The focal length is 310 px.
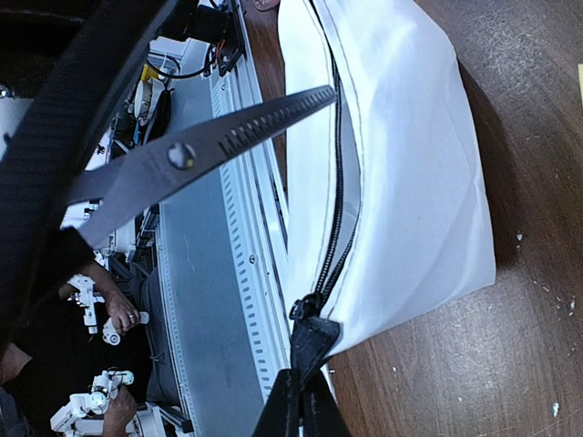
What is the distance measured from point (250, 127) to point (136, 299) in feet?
3.70

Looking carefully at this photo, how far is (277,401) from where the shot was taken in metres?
0.07

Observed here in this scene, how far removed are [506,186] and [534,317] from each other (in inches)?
2.96

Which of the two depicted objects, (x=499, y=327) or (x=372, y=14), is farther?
(x=499, y=327)

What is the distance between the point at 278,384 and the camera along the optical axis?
7.9 centimetres

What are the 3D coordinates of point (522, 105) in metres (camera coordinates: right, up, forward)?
(0.129, 0.064, 0.136)

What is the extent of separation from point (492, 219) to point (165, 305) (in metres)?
0.72

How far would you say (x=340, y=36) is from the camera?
102 mm

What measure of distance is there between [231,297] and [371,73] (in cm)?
35.8

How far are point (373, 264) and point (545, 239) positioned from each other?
0.12 metres

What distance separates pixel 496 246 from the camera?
0.494ft

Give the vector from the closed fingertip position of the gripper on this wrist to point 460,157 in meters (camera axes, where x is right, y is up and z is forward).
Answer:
(0.066, 0.079, 0.022)

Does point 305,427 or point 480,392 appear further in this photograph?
point 480,392

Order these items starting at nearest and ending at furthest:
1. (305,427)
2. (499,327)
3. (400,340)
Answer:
1. (305,427)
2. (499,327)
3. (400,340)

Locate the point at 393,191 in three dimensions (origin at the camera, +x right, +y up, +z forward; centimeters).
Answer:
(2.9, 0.7, 8.8)

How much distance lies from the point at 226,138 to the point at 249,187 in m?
0.31

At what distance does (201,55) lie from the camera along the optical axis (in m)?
0.57

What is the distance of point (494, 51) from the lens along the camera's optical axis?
0.15 m

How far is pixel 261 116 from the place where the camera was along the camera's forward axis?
7.5cm

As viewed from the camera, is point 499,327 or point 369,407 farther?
point 369,407

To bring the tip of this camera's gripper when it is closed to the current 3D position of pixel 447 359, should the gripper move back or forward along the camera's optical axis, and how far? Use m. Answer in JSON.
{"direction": "forward", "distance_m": 0.075}

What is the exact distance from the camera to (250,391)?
353 millimetres

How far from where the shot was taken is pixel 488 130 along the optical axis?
0.15m

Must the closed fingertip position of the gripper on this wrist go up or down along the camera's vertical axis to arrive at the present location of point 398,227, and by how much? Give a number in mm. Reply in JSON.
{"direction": "up", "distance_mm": 51}

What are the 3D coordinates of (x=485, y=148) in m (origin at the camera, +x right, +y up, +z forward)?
(0.112, 0.040, 0.157)

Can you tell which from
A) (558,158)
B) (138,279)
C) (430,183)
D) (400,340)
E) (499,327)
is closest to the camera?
(430,183)

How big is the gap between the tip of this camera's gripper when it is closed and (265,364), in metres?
0.27
